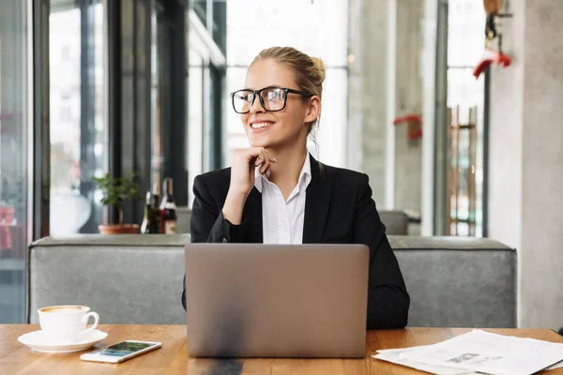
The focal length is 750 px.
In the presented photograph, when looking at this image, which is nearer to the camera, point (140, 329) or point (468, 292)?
point (140, 329)

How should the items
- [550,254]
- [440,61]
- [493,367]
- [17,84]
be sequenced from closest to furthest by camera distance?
[493,367] < [17,84] < [550,254] < [440,61]

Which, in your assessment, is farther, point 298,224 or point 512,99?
point 512,99

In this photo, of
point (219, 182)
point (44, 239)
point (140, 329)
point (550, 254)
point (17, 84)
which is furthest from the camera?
point (550, 254)

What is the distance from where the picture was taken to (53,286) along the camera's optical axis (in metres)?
2.18

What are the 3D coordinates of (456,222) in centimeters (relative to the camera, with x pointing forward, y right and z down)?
(579, 135, 27)

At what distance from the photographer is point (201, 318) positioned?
120cm

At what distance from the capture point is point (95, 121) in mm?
4344

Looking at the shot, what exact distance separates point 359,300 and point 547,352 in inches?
13.2

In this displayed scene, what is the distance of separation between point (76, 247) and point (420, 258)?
39.3 inches

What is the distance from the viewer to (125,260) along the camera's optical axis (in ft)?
7.13

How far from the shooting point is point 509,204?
399cm

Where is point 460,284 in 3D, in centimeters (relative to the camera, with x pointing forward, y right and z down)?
(215, 51, 28)

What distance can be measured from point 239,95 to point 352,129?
4.79 meters

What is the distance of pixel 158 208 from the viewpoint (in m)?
3.75

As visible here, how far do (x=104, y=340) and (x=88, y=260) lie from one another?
2.73ft

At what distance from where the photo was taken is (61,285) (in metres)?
2.18

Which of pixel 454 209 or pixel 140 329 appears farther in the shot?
pixel 454 209

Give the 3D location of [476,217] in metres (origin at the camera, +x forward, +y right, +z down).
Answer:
(5.06, 1.32, 0.21)

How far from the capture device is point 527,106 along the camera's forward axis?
3.77 m

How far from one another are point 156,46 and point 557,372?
17.0ft

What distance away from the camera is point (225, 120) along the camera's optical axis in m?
7.41

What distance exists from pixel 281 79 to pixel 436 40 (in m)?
4.60
